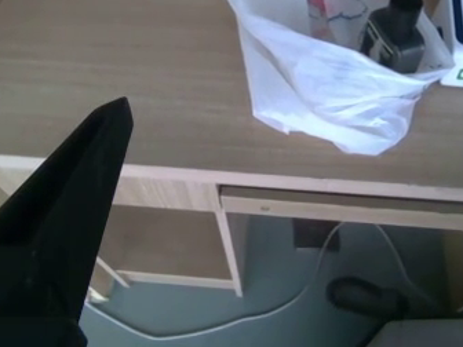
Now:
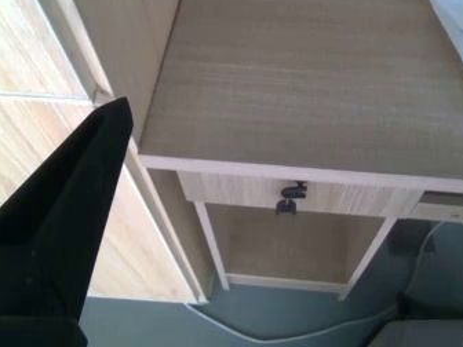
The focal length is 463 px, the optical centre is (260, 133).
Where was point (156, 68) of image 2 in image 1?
out of view
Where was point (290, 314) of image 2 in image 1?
[187, 310]
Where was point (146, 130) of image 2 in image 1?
out of view
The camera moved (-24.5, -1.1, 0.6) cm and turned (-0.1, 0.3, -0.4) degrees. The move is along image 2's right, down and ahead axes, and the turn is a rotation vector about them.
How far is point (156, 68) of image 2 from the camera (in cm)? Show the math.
Match in image 1: out of view, so can't triangulate
Estimated depth ≈ 53.3 cm
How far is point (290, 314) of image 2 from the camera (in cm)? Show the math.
Match in image 1: (187, 310)
Lens distortion: small
With the camera's turn undone = (187, 310) rotated by (0.1, -0.3, 0.4) degrees = (183, 309)
Shift in x = 183 - 290 = -107 px
Pixels from centre = 183 - 260 = -77 px
Depth = (focal length * move right - pixels from centre * move ahead) / shift = (463 * (-24.5) - (-77) * 0.6) / (-107) = (-11343.5 - (-46.2)) / (-107) = -11297.3 / (-107) = 105.6 cm
